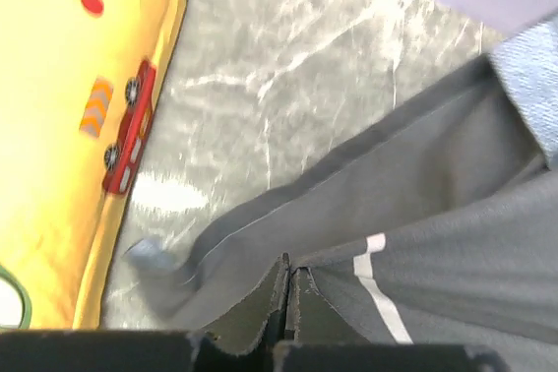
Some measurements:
**Would a 300 millimeters advance of the TCP along its approach vector fall short of the pillow at (85, 46)?**
No.

**How far to the side of the end effector does the pillow at (85, 46) lie?**
Left: 135 millimeters.

